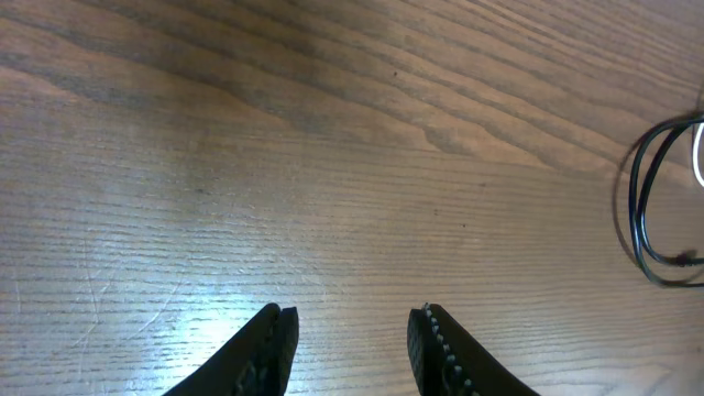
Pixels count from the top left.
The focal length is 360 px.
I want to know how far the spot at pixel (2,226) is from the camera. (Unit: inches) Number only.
5.5

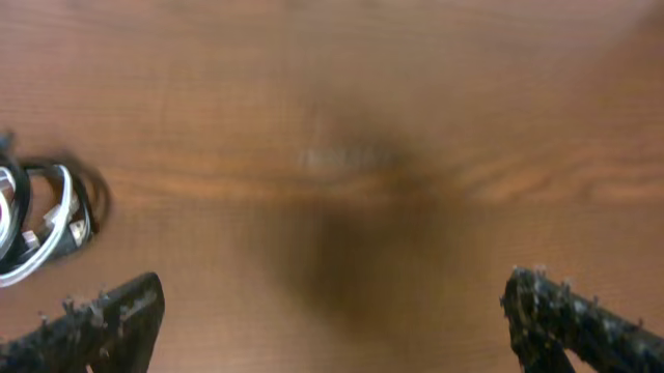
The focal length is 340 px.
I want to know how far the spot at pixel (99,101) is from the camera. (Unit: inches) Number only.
12.1

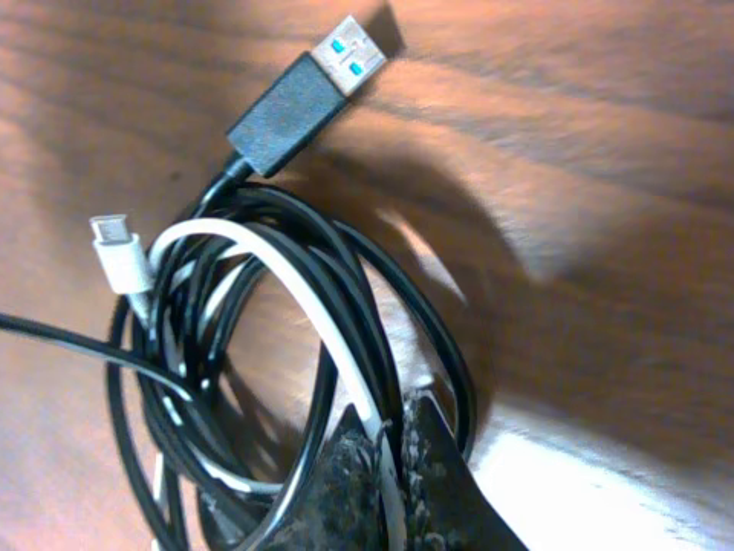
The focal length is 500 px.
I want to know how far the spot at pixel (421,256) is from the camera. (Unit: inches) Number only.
4.5

